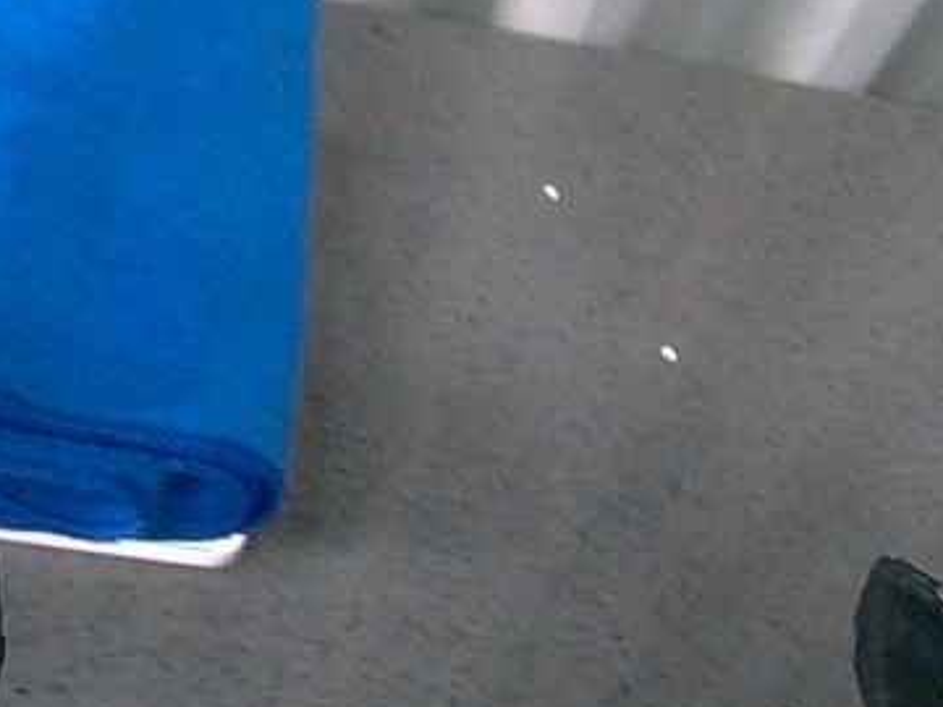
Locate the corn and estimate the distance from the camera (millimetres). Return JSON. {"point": null, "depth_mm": null}
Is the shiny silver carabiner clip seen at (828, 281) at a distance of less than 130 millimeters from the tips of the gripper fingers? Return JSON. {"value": null}
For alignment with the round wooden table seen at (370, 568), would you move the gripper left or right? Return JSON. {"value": null}
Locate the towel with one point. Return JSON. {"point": [79, 179]}
